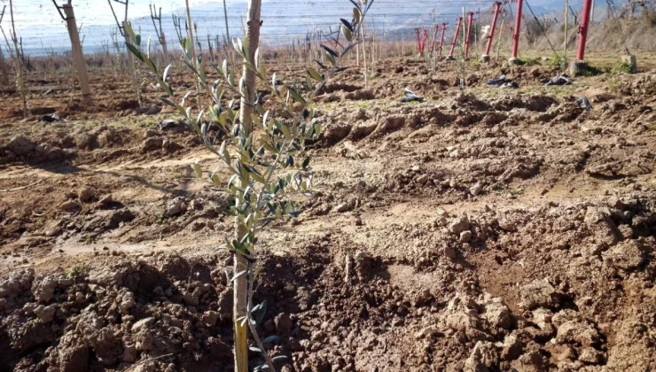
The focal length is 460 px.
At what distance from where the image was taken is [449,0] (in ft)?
99.8

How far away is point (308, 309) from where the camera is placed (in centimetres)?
316

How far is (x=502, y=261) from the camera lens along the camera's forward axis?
3266 millimetres

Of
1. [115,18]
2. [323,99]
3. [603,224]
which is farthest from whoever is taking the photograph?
[323,99]

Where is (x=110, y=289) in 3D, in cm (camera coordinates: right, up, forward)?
(-146, -69, 309)

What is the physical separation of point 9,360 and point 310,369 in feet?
6.33

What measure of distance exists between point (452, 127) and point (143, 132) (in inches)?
195

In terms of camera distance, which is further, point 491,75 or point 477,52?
point 477,52

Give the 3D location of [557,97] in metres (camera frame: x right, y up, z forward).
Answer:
(3.48, 1.34, 6.99)

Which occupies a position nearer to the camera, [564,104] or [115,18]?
[115,18]

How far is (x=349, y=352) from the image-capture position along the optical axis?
9.37 ft

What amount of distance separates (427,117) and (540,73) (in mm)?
4627

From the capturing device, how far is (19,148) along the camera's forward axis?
6.96 meters

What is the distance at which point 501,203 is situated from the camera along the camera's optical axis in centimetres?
404

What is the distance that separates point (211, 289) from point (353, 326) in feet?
3.36

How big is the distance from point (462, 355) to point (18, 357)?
2757mm

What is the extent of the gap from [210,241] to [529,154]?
3.36 m

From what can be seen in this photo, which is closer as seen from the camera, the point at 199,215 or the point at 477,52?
the point at 199,215

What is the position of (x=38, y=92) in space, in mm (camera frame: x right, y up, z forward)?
(-9995, 3230, 15891)

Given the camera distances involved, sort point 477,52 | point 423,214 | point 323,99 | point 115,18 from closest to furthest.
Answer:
point 115,18, point 423,214, point 323,99, point 477,52

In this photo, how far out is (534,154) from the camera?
190 inches

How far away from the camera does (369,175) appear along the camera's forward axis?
16.1 ft

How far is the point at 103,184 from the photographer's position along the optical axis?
5.55 metres
